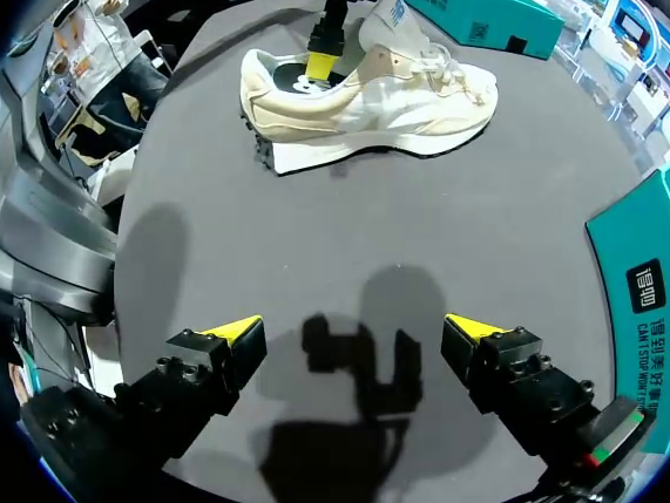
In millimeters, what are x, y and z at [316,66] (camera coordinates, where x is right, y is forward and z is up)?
(-20, 172, 160)

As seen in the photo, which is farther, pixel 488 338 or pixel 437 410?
pixel 437 410

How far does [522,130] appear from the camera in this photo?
239 mm

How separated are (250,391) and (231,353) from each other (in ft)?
0.479

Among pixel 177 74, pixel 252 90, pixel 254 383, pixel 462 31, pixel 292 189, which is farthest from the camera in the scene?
pixel 177 74

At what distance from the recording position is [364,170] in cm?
24.0

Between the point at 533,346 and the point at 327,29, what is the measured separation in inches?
8.71

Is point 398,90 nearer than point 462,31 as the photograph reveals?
Yes

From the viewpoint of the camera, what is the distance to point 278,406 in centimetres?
18.3

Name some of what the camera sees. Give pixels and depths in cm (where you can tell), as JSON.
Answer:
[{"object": "cream-white shoe", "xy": [372, 102], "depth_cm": 17.6}, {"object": "shoebox wall", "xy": [654, 291]}]

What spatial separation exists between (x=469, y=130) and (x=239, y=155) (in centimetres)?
26.4

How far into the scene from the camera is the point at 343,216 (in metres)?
0.228

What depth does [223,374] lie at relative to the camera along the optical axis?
0.072 m

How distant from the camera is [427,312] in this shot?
0.195m

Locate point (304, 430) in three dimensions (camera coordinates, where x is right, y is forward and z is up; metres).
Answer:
(-0.030, 0.175, -0.157)

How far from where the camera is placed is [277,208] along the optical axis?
0.237 m

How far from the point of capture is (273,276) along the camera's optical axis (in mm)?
218

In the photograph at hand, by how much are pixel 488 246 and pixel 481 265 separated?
0.021 m
